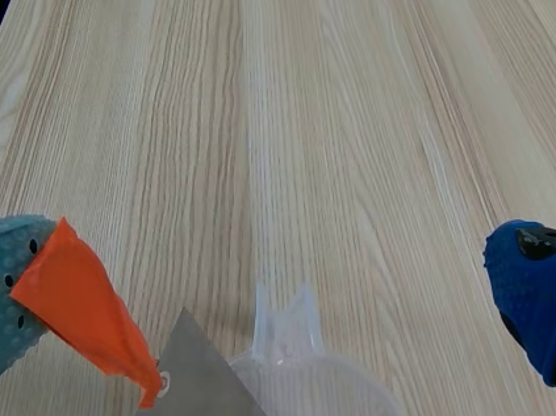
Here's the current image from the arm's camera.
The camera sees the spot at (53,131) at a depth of 0.388 m.
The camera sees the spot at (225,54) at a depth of 0.459 m.
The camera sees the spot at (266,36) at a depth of 0.480 m.
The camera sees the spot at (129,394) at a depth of 0.276 m.
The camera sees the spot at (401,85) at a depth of 0.451 m.
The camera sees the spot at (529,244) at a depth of 0.093 m.
